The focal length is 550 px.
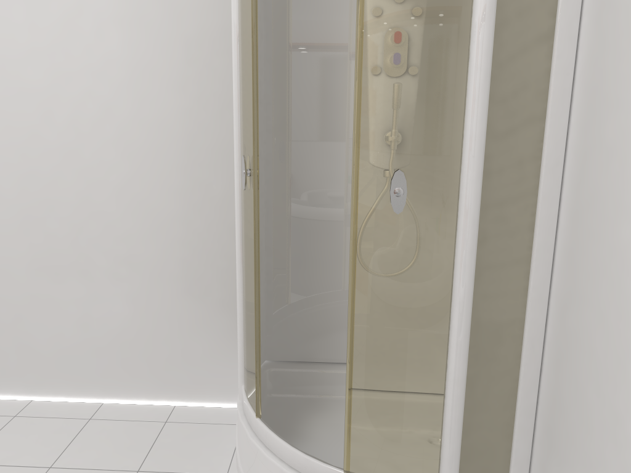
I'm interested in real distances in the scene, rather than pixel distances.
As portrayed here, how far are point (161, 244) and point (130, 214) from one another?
18 cm

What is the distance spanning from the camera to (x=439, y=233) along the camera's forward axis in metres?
1.35

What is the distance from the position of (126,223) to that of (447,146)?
152 centimetres

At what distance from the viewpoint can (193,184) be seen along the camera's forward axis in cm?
227

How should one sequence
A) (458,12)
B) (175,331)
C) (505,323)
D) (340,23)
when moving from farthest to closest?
(175,331) → (340,23) → (505,323) → (458,12)

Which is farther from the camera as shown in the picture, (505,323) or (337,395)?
(337,395)

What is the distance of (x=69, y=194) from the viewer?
2.30 m

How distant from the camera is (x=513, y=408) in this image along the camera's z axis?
4.82 ft

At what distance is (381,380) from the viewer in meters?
1.46

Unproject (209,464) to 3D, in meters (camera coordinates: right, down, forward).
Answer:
(-0.40, 0.86, 2.07)

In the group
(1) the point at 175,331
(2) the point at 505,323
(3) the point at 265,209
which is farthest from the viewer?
(1) the point at 175,331

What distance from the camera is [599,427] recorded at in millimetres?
1129

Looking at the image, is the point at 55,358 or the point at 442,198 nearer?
the point at 442,198

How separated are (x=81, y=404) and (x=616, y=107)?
2.40 metres

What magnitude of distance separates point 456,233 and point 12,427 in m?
2.05

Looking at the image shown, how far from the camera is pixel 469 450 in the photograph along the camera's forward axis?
1.48 metres

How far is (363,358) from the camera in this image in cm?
147

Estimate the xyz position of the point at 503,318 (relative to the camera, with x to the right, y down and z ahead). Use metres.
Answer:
(0.48, 0.21, 1.40)

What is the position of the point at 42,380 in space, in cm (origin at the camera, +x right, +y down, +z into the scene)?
(-125, 66, 250)

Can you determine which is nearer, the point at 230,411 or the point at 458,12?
the point at 458,12

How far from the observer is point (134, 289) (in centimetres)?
238

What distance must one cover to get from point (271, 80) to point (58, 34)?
0.87 meters

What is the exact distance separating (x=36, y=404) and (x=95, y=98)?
1.40 metres
